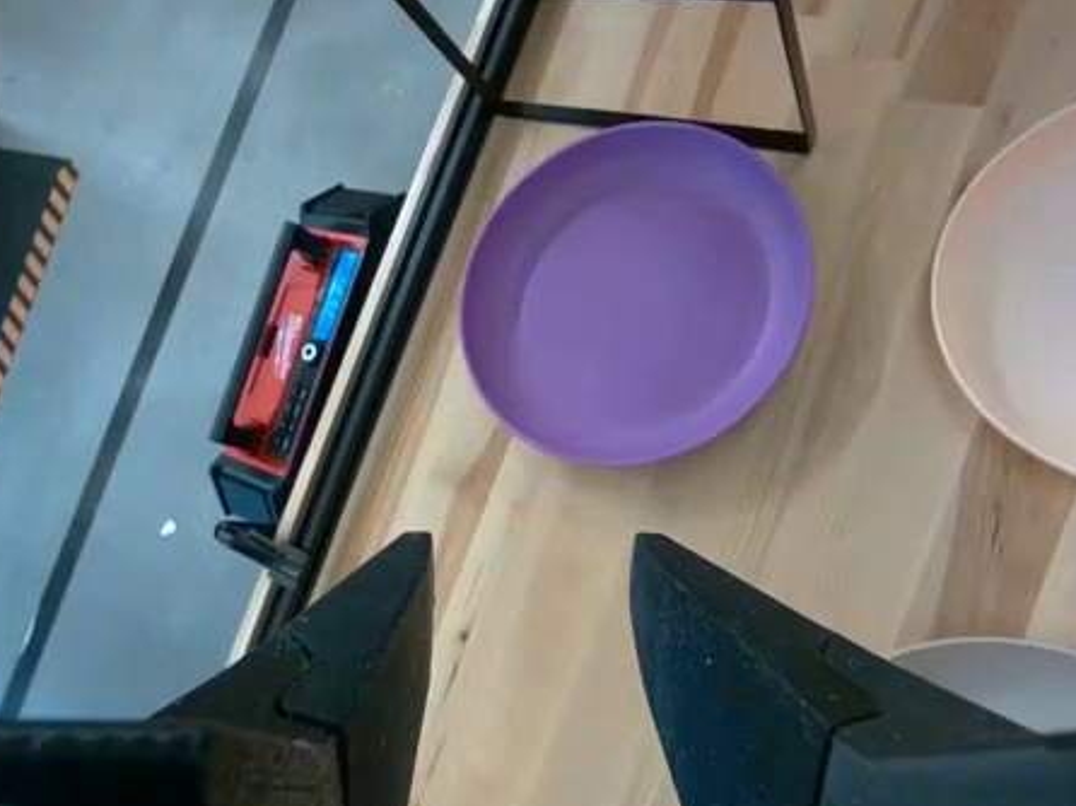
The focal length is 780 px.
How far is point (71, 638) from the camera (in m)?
1.850
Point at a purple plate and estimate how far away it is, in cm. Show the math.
Position in the image: (640, 273)
Edges: (507, 425), (766, 165)
Span in pixels = √((766 - 507)² + (425 - 165)²) = 367 px
Physical span ≈ 19.4 cm
Depth = focal length · physical span / span in pixels = 780 · 19.4 / 367 = 41.2 cm
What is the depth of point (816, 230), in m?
0.412
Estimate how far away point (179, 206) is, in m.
1.994
